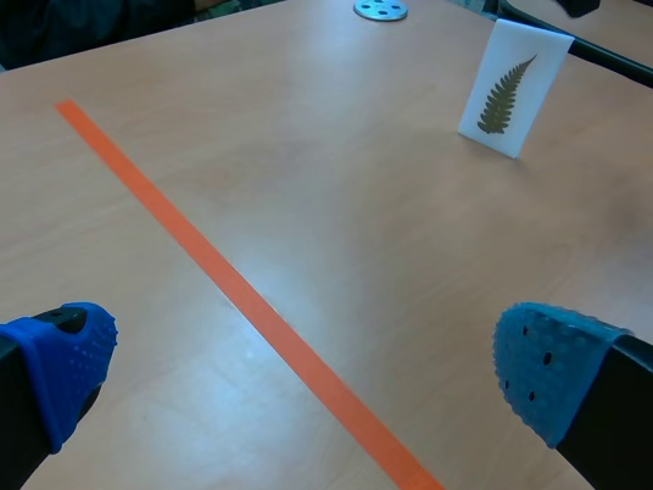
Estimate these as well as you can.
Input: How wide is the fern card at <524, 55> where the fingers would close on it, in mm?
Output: Looks like 62 millimeters.
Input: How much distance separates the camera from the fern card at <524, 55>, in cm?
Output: 40.8 centimeters.
